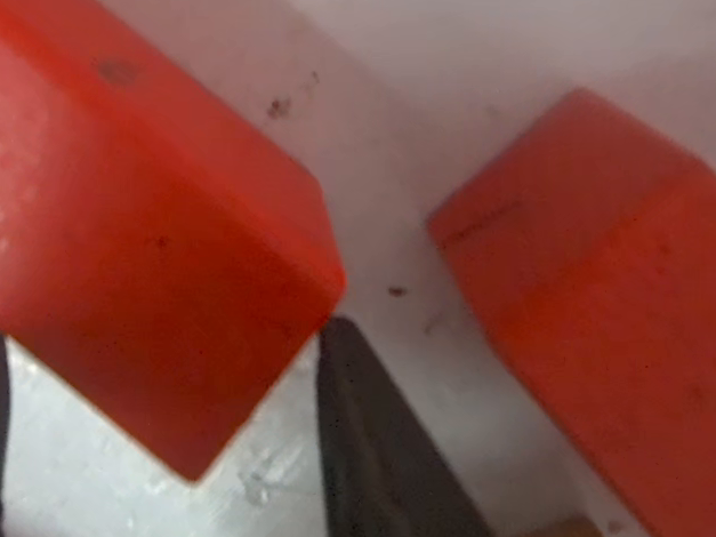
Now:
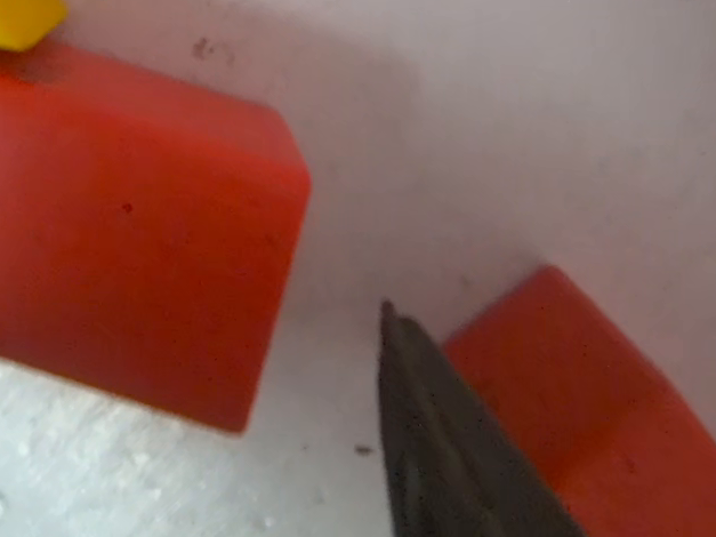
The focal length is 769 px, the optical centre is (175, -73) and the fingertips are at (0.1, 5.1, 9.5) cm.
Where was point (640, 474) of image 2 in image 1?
[676, 257]
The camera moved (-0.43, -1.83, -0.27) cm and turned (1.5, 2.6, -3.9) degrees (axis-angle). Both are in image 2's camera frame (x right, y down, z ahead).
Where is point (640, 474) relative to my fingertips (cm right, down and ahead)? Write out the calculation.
In image 1: (676, 257)
Lens distortion: small, but non-square pixels can throw off triangulation
Depth by eye ≈ 8.6 cm
Right of the camera ≈ 5.2 cm
Down from the camera ≈ 5.7 cm
Offset = (right, down, depth) - fingertips = (5.2, 5.7, 8.6) - (0.1, 5.1, 9.5) = (5.1, 0.6, -0.9) cm
Would the fingertips close on that exact spot? no
